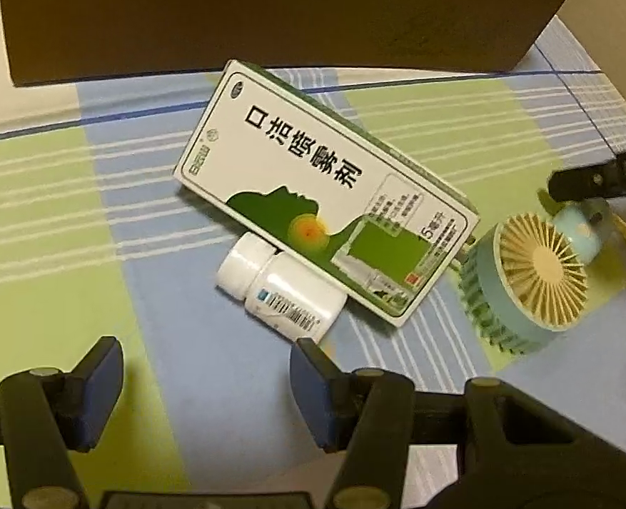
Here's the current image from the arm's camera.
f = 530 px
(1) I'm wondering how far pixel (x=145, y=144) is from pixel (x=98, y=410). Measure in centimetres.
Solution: 15.8 centimeters
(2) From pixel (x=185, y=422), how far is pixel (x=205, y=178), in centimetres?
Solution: 9.7 centimeters
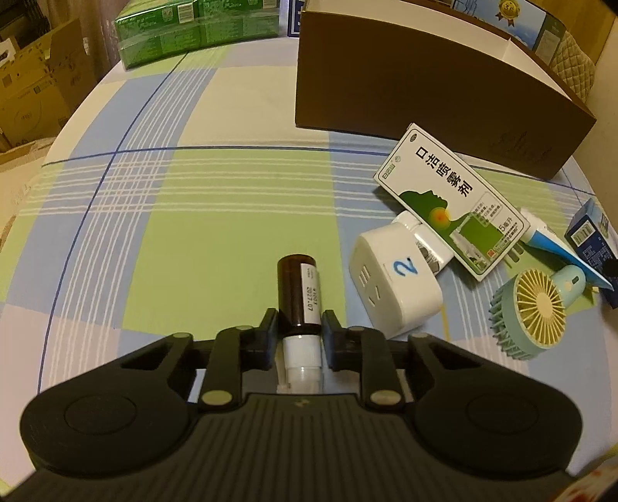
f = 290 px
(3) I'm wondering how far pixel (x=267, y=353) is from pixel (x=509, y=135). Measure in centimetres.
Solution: 30.8 centimeters
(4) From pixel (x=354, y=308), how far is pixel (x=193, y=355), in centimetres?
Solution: 11.4 centimeters
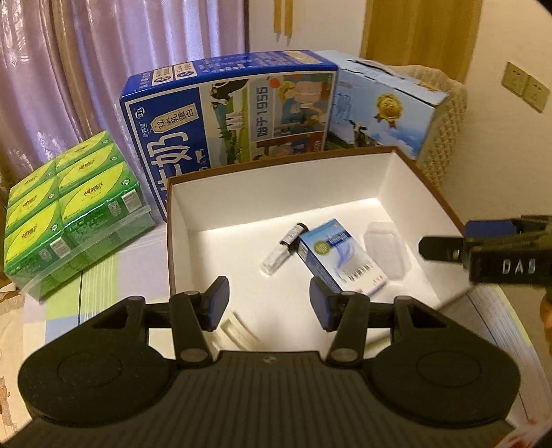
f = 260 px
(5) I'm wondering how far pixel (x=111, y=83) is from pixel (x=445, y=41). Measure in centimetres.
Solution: 132.5 centimeters
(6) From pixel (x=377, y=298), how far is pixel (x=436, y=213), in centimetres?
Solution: 14.6 centimeters
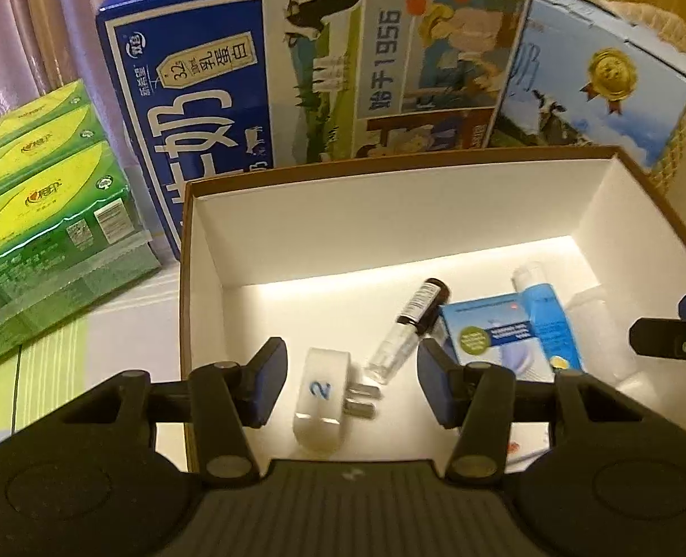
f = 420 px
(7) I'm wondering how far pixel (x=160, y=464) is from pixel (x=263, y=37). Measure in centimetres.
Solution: 22.5 centimeters
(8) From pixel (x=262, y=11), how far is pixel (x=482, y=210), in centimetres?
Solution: 22.0 centimeters
